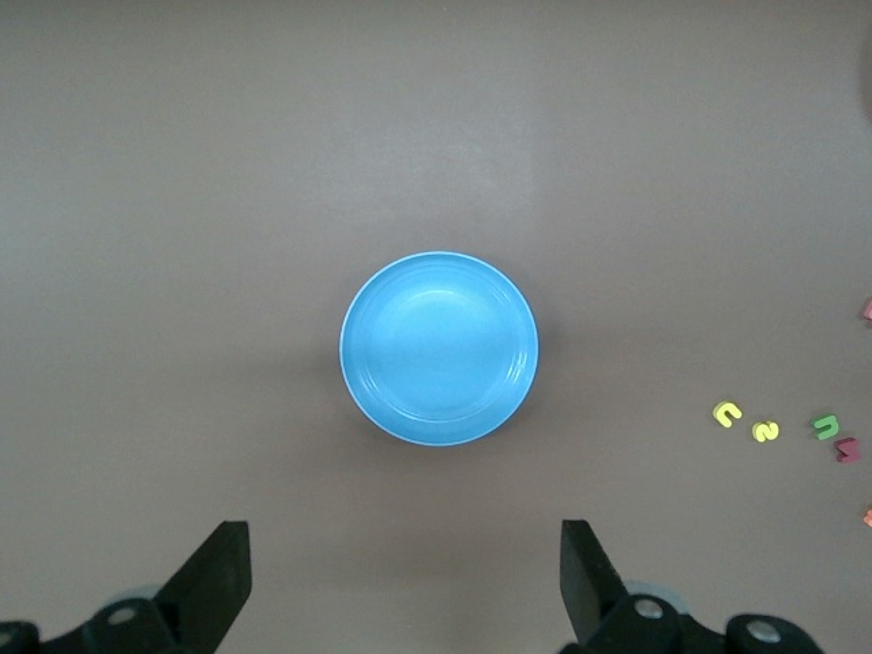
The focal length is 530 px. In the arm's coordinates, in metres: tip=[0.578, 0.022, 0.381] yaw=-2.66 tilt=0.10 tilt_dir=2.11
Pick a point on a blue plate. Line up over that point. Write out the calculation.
Blue plate: at (438, 341)
Spot straight below the gripper: (427, 323)
Gap right in the picture ≈ 0.010 m
Gap up in the picture ≈ -0.019 m
Picture right, in the arm's axes = (cos(yaw), sin(yaw)) = (cos(-2.66), sin(-2.66)) = (-0.886, -0.463)
Picture up, in the arm's axes = (-sin(yaw), cos(yaw)) = (0.463, -0.886)
Move = gap right × picture right + gap up × picture up = 0.010 × (-0.886, -0.463) + (-0.019) × (0.463, -0.886) = (-0.018, 0.012) m
Goal = tip + move = (0.578, 0.022) + (-0.018, 0.012) = (0.560, 0.034) m
Distance to move = √((-0.018)² + 0.012²) = 0.022 m
Lined up before moving (within 0.02 m)? 0.022 ≥ 0.02, so no
